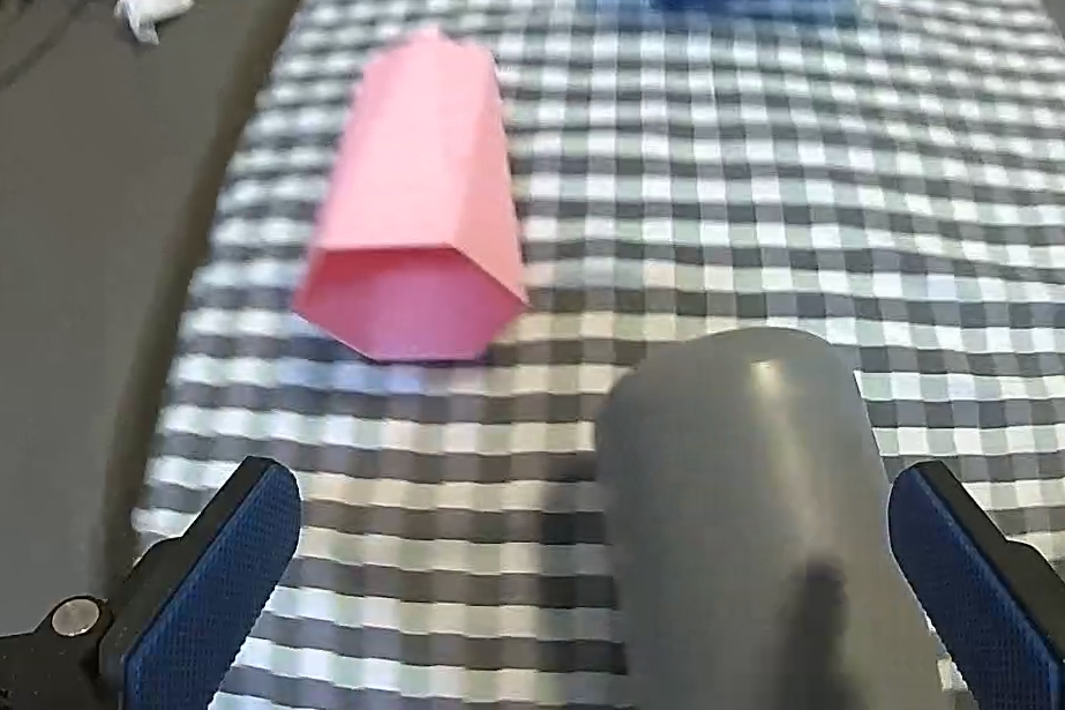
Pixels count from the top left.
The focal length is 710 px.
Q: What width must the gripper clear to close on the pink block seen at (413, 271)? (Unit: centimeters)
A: 5.7
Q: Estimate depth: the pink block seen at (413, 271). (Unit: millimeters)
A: 186
